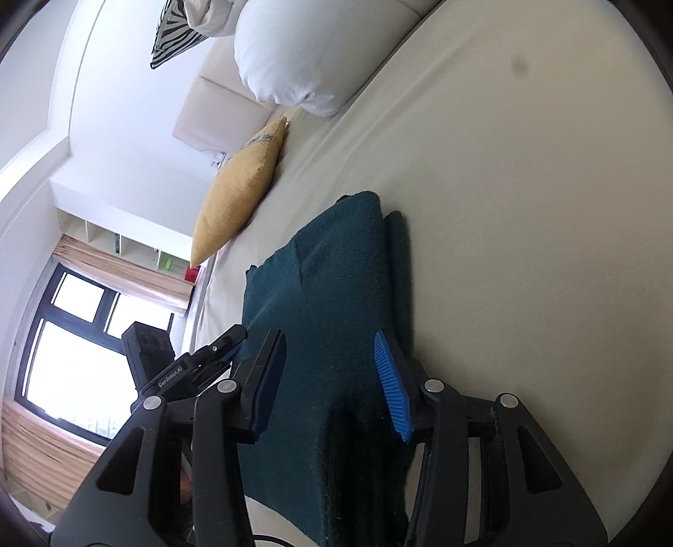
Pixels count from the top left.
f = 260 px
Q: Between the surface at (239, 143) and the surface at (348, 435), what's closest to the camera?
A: surface at (348, 435)
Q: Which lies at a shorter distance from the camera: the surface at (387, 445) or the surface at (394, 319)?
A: surface at (387, 445)
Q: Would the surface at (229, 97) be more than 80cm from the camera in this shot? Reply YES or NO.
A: YES
